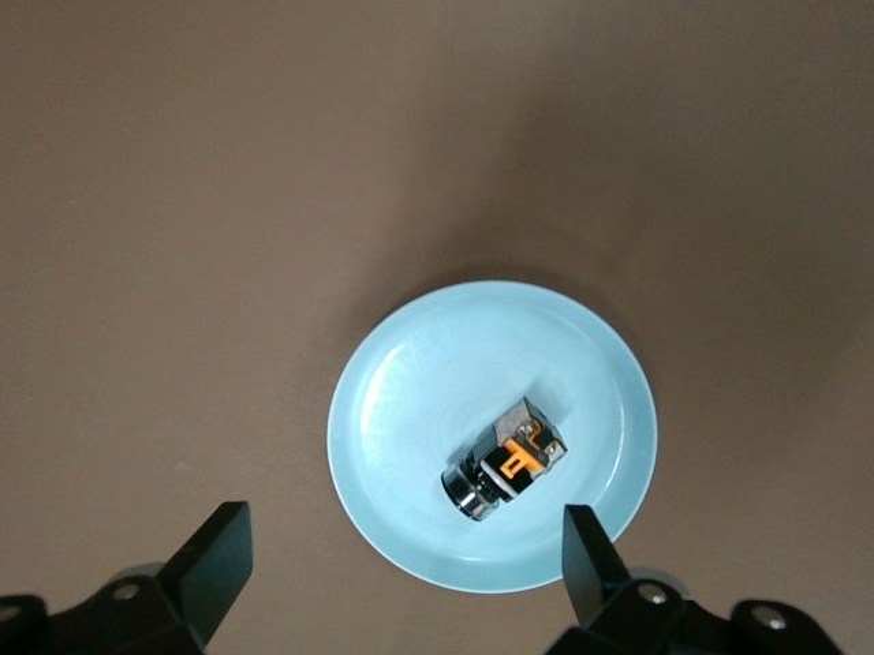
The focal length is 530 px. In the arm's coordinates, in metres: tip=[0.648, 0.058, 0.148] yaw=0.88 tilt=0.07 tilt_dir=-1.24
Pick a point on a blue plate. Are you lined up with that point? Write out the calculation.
Blue plate: pixel (474, 347)
Going straight down, the gripper lands at: (432, 404)
Gap right in the image ≈ 0.024 m
Gap up in the image ≈ 0.034 m
Image right, in the arm's axes = (cos(yaw), sin(yaw)) = (cos(0.88), sin(0.88)) = (0.637, 0.771)
Image up, in the arm's axes = (-sin(yaw), cos(yaw)) = (-0.771, 0.637)
Move = gap right * image right + gap up * image up = 0.024 * (0.637, 0.771) + 0.034 * (-0.771, 0.637) = (-0.011, 0.040) m
Target = tip + move = (0.648, 0.058) + (-0.011, 0.040) = (0.637, 0.098) m
Distance to move = sqrt((-0.011)^2 + 0.040^2) = 0.041 m
Lined up (within 0.02 m)? 0.041 >= 0.02, so no
